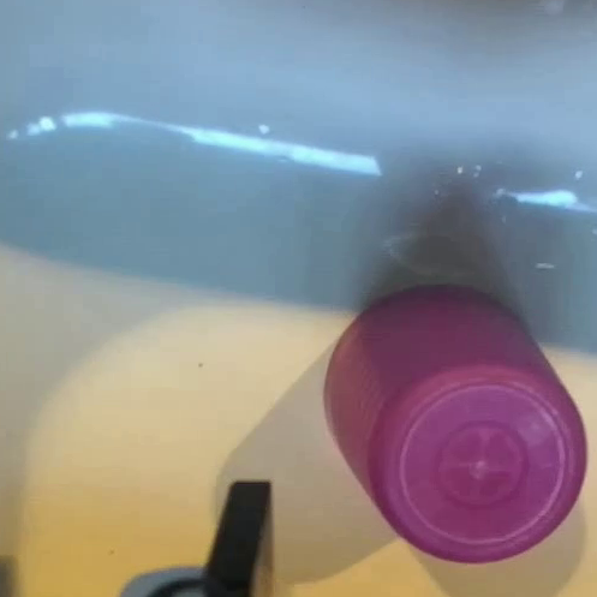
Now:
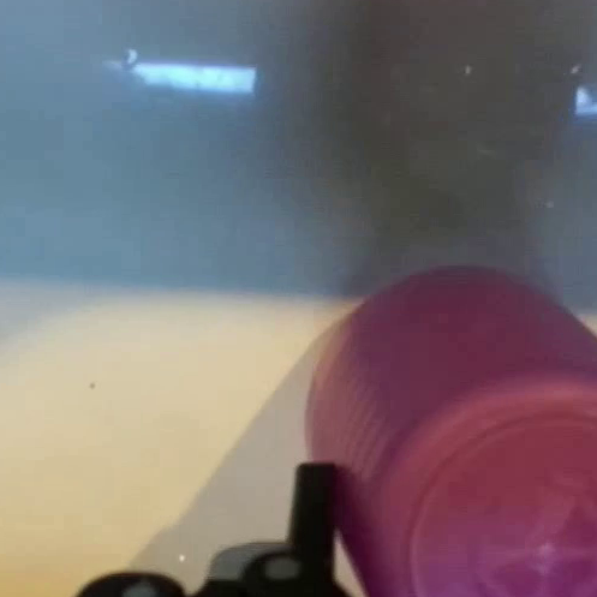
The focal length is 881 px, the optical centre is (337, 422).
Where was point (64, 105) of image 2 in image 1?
[213, 162]
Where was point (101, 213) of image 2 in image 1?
[226, 240]
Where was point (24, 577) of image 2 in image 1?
[126, 506]
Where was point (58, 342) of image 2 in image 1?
[178, 331]
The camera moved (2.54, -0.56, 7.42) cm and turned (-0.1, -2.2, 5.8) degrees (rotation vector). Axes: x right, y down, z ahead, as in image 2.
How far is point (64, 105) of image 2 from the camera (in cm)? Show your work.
Match in image 1: (213, 162)
Lens distortion: small
With the camera's turn undone = (213, 162) rotated by (0.1, 2.2, -5.8) degrees = (222, 174)
Disparity in x = 222 - 64 = 158 px
Pixels from centre = 222 - 337 = -115 px
Depth = (focal length * move right - pixels from centre * move ahead) / disparity = (881 * 2.54 - (-115) * 7.42) / 158 = (2237.74 - (-853.3)) / 158 = 3091.04 / 158 = 19.6 cm
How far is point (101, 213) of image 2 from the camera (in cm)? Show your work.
Match in image 1: (226, 240)
Lens distortion: small
With the camera's turn undone = (226, 240) rotated by (0.1, 2.2, -5.8) degrees = (242, 250)
Disparity in x = 242 - 101 = 141 px
Pixels from centre = 242 - 337 = -95 px
Depth = (focal length * move right - pixels from centre * move ahead) / disparity = (881 * 2.54 - (-95) * 7.42) / 141 = (2237.74 - (-704.9)) / 141 = 2942.64 / 141 = 20.9 cm
